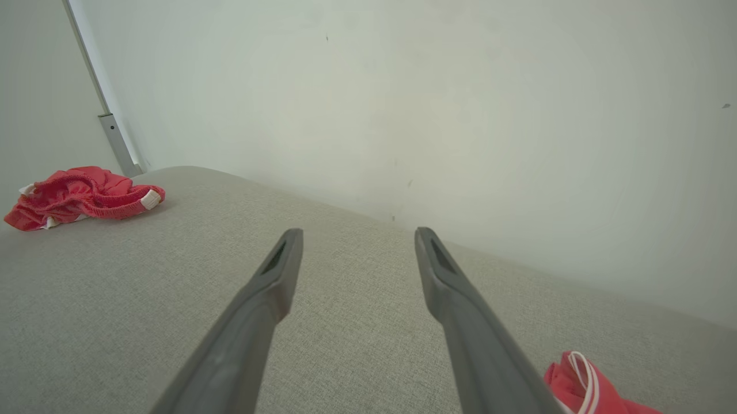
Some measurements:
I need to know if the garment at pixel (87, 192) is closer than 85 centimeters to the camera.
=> yes
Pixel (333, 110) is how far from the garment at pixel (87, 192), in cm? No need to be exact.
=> My estimate is 40 centimeters.
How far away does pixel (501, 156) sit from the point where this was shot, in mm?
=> I'd estimate 441 millimeters.
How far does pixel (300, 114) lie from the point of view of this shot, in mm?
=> Maybe 594 millimeters.
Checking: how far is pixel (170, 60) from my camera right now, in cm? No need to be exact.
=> It's about 72 centimeters away.
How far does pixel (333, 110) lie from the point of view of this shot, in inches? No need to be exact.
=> Looks like 22 inches.
